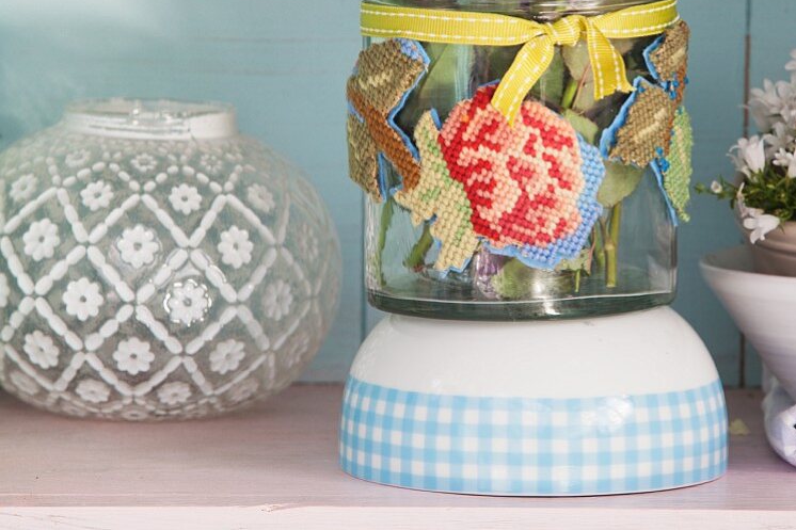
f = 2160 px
- What is the distance between the yellow striped ribbon located at (526, 39) and the blue and white gingham bowl located at (532, 405), measured point to point?
[1] 14.0 cm
[2] 7.5 cm
[3] 26.0 cm
[4] 4.0 cm
- [1]
- Give me a length estimate for the blue and white gingham bowl located at (532, 405).
[1] 14.7 cm
[2] 3.7 cm
[3] 9.3 cm
[4] 5.9 cm
- [1]
